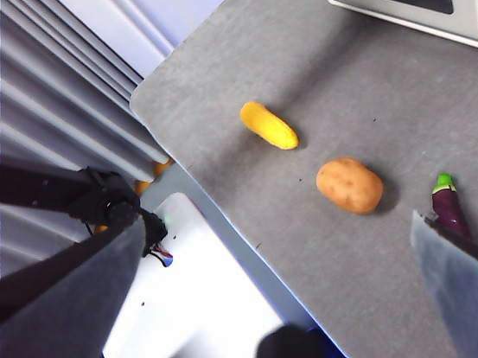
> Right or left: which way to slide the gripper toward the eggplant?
right
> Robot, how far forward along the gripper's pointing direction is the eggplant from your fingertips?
0.266 m
